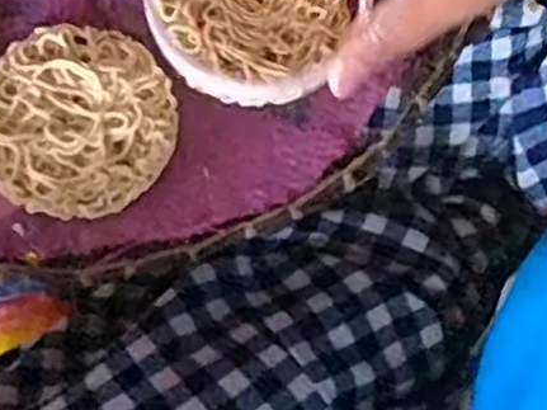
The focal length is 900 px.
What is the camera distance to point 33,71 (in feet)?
1.126

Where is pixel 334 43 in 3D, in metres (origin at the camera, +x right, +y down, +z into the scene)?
(0.024, -0.064, 0.351)

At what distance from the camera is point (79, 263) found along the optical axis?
13.24 inches

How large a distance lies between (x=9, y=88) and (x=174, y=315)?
12.7 centimetres

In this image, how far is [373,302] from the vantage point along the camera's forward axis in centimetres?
42.7

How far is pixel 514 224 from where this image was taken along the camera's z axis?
0.466m

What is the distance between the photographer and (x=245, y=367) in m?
0.392

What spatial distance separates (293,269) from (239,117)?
0.360 feet

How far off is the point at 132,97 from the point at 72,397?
13.1 cm

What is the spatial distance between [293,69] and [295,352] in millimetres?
129

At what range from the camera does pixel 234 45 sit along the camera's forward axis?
0.350 metres

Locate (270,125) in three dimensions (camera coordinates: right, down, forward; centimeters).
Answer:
(-0.1, -3.2, 35.2)

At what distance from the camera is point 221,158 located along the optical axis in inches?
13.77

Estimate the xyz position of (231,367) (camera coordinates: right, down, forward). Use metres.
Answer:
(-0.018, 0.068, 0.390)

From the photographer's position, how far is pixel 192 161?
349mm

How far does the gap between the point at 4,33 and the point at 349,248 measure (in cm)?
19.8

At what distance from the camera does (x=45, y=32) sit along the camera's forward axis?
0.349 metres
